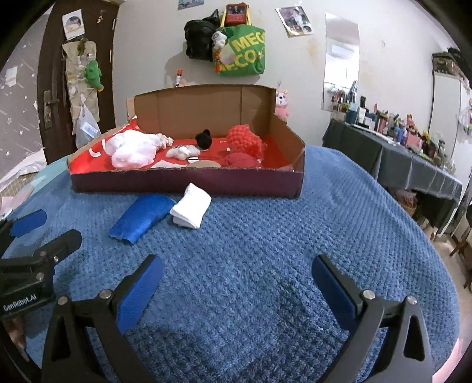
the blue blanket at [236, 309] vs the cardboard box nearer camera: blue blanket
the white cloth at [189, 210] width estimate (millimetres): 28
